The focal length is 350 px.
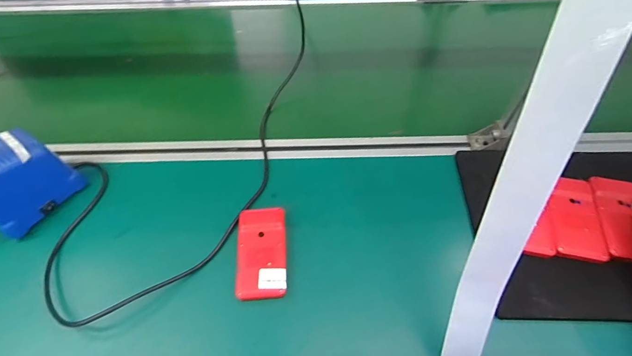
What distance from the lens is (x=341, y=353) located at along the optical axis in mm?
403

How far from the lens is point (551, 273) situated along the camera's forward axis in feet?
1.445

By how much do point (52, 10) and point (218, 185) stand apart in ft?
2.328

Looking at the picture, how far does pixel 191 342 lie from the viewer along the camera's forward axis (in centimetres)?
41.5

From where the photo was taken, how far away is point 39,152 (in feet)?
1.501

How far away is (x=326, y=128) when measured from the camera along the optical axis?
92.9 centimetres

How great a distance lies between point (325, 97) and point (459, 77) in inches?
12.99

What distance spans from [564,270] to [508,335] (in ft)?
0.376

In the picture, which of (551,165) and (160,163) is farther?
(160,163)

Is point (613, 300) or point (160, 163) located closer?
point (613, 300)

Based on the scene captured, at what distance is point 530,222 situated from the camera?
27.6 centimetres

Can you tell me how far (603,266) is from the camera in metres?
0.437

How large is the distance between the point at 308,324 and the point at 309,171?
21.7 centimetres

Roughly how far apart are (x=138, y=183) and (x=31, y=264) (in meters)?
0.171

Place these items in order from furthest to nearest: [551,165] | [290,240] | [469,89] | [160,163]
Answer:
[469,89] > [160,163] > [290,240] > [551,165]

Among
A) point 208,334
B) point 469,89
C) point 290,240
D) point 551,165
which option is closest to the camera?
point 551,165

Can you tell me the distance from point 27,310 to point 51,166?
187mm

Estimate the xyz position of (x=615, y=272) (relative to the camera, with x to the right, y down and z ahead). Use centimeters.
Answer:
(37.1, 11.7, 43.2)

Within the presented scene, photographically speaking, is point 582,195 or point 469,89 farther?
point 469,89

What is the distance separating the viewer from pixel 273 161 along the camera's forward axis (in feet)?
1.801

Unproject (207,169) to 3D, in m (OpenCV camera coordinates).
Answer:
(-0.172, -0.013, 0.550)

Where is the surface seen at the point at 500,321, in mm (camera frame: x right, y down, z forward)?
(223, 174, 421)

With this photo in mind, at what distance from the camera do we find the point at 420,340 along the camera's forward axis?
427 millimetres
